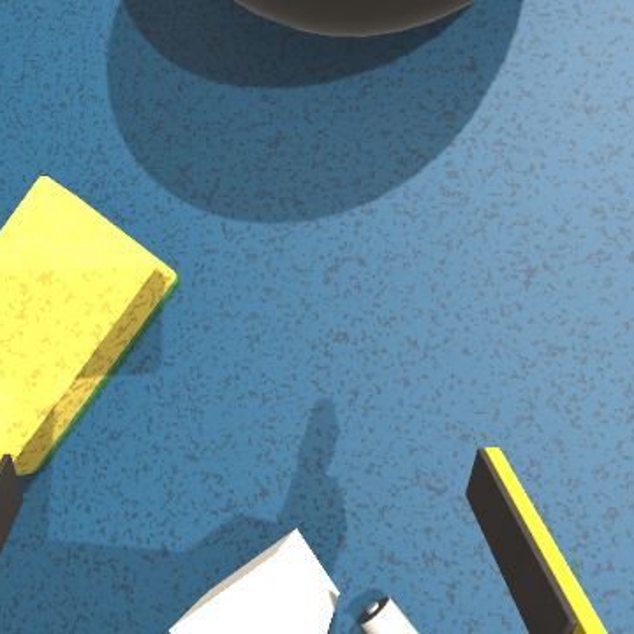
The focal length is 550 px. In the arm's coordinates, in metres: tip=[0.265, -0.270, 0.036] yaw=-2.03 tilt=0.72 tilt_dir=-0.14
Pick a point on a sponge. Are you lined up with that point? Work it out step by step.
Sponge: at (37, 328)
Spot straight below the gripper: (309, 445)
Error right in the image ≈ -0.106 m
Error up in the image ≈ 0.048 m
Image right, in the arm's axes = (cos(yaw), sin(yaw)) = (cos(-2.03), sin(-2.03)) = (-0.443, -0.896)
Image up, in the arm's axes = (-sin(yaw), cos(yaw)) = (0.896, -0.443)
Move = error right · image right + error up · image up = -0.106 · (-0.443, -0.896) + 0.048 · (0.896, -0.443) = (0.090, 0.074) m
Goal = tip + move = (0.265, -0.270) + (0.090, 0.074) = (0.355, -0.196) m
Length of the move = √(0.090² + 0.074²) = 0.117 m
Lined up (within 0.02 m)? 0.117 ≥ 0.02, so no
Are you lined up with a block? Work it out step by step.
Block: at (268, 596)
Spot straight below the gripper: (309, 445)
Error right in the image ≈ -0.008 m
Error up in the image ≈ -0.044 m
Image right, in the arm's axes = (cos(yaw), sin(yaw)) = (cos(-2.03), sin(-2.03)) = (-0.443, -0.896)
Image up, in the arm's axes = (-sin(yaw), cos(yaw)) = (0.896, -0.443)
Move = error right · image right + error up · image up = -0.008 · (-0.443, -0.896) + (-0.044) · (0.896, -0.443) = (-0.036, 0.027) m
Goal = tip + move = (0.265, -0.270) + (-0.036, 0.027) = (0.229, -0.243) m
Length of the move = √((-0.036)² + 0.027²) = 0.045 m
Lined up (within 0.02 m)? 0.045 ≥ 0.02, so no
